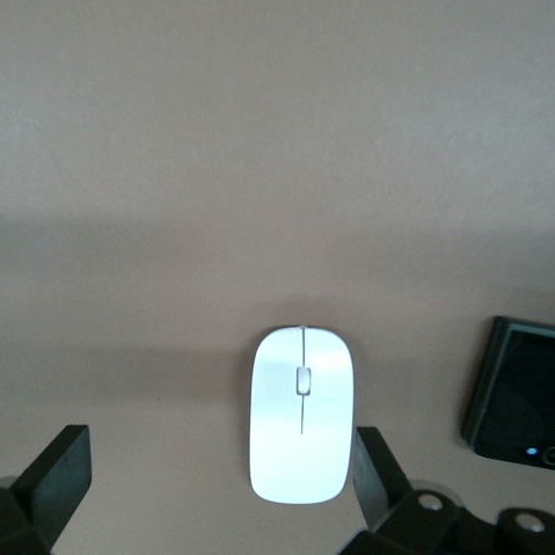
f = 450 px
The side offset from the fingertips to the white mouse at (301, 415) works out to 3.8 cm to the right.
